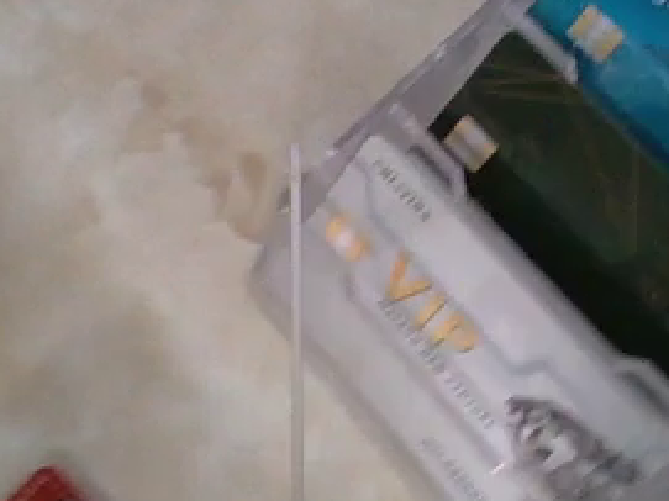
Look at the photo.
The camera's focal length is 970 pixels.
Prompt: How far apart are the point at <213, 282> and the point at <220, 124> in real space, point to point? (Unit: millimetres) Digits only.
Response: 45

Prompt: Looking at this photo, what's the depth of the point at <648, 11>? (Unit: millimetres) Digits only.
Response: 207

Prompt: Which is nearer in depth, the point at <235, 398> or the point at <564, 270>?
Response: point at <564, 270>

Prompt: How far does the point at <213, 282> lie from the point of view of this shot? (Unit: millimetres) Digits only.
Response: 262

Prompt: Estimate the distance from the camera to the point at <220, 124>. (Unit: millimetres) Digits only.
Response: 272

